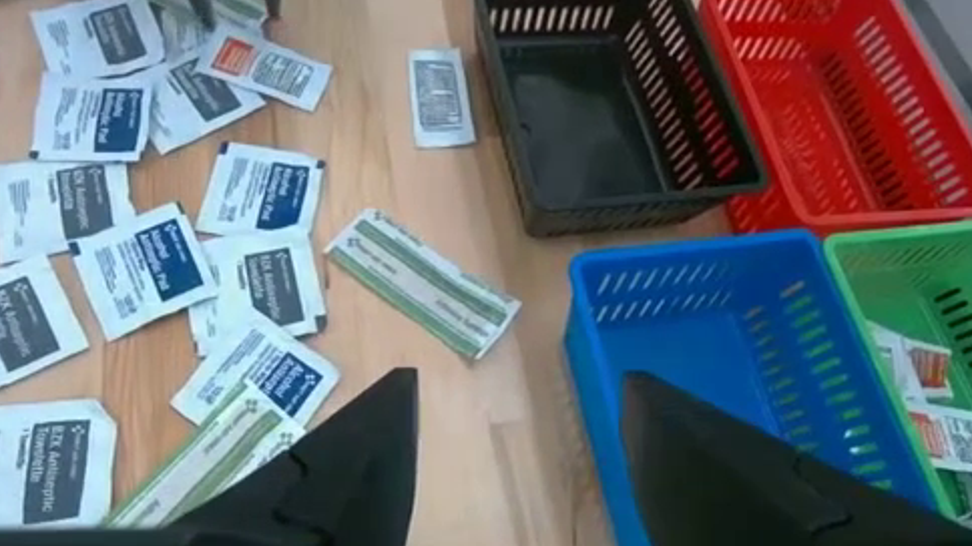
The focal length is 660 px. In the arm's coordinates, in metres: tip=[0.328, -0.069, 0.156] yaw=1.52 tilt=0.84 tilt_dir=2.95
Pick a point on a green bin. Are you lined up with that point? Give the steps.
Green bin: at (954, 282)
Spot straight below the gripper: (417, 521)
Gap right in the picture ≈ 0.263 m
Gap up in the picture ≈ 0.112 m
Picture right, in the arm's axes = (cos(yaw), sin(yaw)) = (cos(1.52), sin(1.52)) = (0.051, 0.999)
Picture up, in the arm's axes = (-sin(yaw), cos(yaw)) = (-0.999, 0.051)
Move = gap right × picture right + gap up × picture up = 0.263 × (0.051, 0.999) + 0.112 × (-0.999, 0.051) = (-0.098, 0.268) m
Target = tip + move = (0.328, -0.069) + (-0.098, 0.268) = (0.230, 0.199) m
Length of the move = √((-0.098)² + 0.268²) = 0.285 m
Lined up (within 0.02 m)? 0.285 ≥ 0.02, so no
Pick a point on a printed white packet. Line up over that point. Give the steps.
Printed white packet: at (9, 330)
Spot straight below the gripper: (417, 521)
Gap right in the picture ≈ -0.168 m
Gap up in the picture ≈ 0.070 m
Picture right, in the arm's axes = (cos(yaw), sin(yaw)) = (cos(1.52), sin(1.52)) = (0.051, 0.999)
Picture up, in the arm's axes = (-sin(yaw), cos(yaw)) = (-0.999, 0.051)
Move = gap right × picture right + gap up × picture up = -0.168 × (0.051, 0.999) + 0.070 × (-0.999, 0.051) = (-0.078, -0.164) m
Target = tip + move = (0.328, -0.069) + (-0.078, -0.164) = (0.250, -0.233) m
Length of the move = √((-0.078)² + (-0.164)²) = 0.182 m
Lined up before the move (within 0.02 m)? 0.182 ≥ 0.02, so no
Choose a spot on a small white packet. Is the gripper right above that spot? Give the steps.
Small white packet: at (31, 472)
Spot straight below the gripper: (417, 521)
Gap right in the picture ≈ -0.145 m
Gap up in the picture ≈ 0.014 m
Picture right, in the arm's axes = (cos(yaw), sin(yaw)) = (cos(1.52), sin(1.52)) = (0.051, 0.999)
Picture up, in the arm's axes = (-sin(yaw), cos(yaw)) = (-0.999, 0.051)
Move = gap right × picture right + gap up × picture up = -0.145 × (0.051, 0.999) + 0.014 × (-0.999, 0.051) = (-0.021, -0.144) m
Target = tip + move = (0.328, -0.069) + (-0.021, -0.144) = (0.307, -0.213) m
Length of the move = √((-0.021)² + (-0.144)²) = 0.146 m
Lined up (within 0.02 m)? 0.146 ≥ 0.02, so no
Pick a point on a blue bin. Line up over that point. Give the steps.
Blue bin: at (713, 312)
Spot straight below the gripper: (417, 521)
Gap right in the picture ≈ 0.139 m
Gap up in the picture ≈ 0.095 m
Picture right, in the arm's axes = (cos(yaw), sin(yaw)) = (cos(1.52), sin(1.52)) = (0.051, 0.999)
Picture up, in the arm's axes = (-sin(yaw), cos(yaw)) = (-0.999, 0.051)
Move = gap right × picture right + gap up × picture up = 0.139 × (0.051, 0.999) + 0.095 × (-0.999, 0.051) = (-0.088, 0.144) m
Target = tip + move = (0.328, -0.069) + (-0.088, 0.144) = (0.240, 0.075) m
Length of the move = √((-0.088)² + 0.144²) = 0.169 m
Lined up before the move (within 0.02 m)? 0.169 ≥ 0.02, so no
